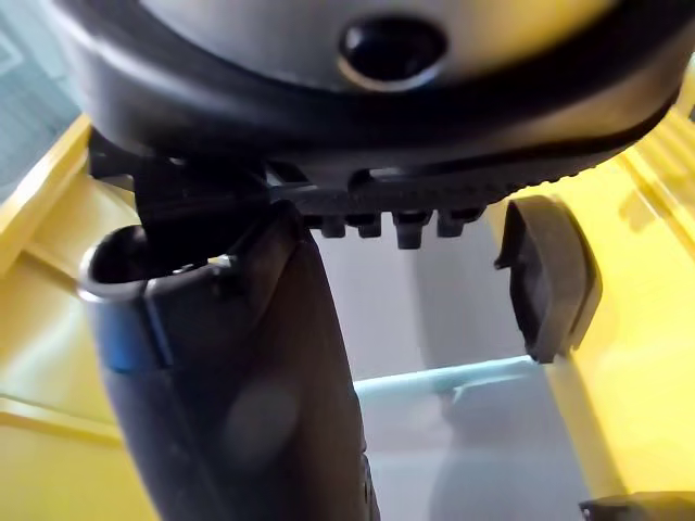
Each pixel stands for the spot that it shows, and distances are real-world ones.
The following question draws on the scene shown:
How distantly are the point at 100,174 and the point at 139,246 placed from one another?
0.054 feet

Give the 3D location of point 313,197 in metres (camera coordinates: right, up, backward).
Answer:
(-0.010, 0.016, -0.076)

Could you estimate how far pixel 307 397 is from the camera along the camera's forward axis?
0.07m

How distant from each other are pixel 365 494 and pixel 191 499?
0.174ft

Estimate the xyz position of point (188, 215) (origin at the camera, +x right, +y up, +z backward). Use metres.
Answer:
(-0.033, 0.010, -0.066)

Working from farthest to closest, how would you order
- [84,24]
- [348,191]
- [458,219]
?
1. [458,219]
2. [348,191]
3. [84,24]

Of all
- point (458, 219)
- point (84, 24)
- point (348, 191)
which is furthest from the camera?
point (458, 219)

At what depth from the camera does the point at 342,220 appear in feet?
0.36

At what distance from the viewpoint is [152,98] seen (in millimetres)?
53

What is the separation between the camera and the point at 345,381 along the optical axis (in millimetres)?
90

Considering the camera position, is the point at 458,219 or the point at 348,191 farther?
the point at 458,219

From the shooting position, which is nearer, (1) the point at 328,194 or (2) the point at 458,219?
(1) the point at 328,194

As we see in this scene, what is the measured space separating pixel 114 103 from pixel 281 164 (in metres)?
0.03

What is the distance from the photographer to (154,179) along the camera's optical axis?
0.214ft

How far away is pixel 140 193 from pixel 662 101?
0.323ft

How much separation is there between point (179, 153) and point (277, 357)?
0.140 feet

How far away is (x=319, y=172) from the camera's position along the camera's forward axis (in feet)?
0.21

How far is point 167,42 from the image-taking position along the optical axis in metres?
0.05

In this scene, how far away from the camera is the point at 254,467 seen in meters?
0.06

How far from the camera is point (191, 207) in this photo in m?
0.07

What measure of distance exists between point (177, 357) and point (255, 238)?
0.02m

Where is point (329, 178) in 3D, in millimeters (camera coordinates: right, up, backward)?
(-5, 18, -67)
